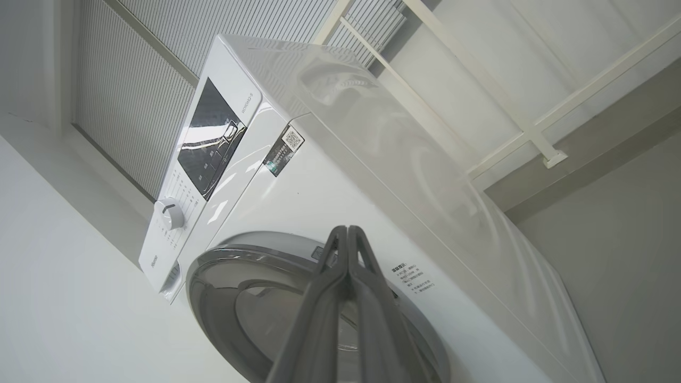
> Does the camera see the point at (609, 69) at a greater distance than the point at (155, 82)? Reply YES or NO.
NO.
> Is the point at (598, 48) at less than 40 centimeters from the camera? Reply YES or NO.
NO.
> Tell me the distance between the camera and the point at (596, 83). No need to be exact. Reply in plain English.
The distance from the camera to the point at (596, 83) is 84 centimeters.
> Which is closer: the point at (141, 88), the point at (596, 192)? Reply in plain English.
Between the point at (141, 88) and the point at (596, 192), the lens is nearest to the point at (596, 192).
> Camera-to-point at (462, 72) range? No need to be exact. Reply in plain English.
The scene depth at the point at (462, 72) is 101 centimeters.
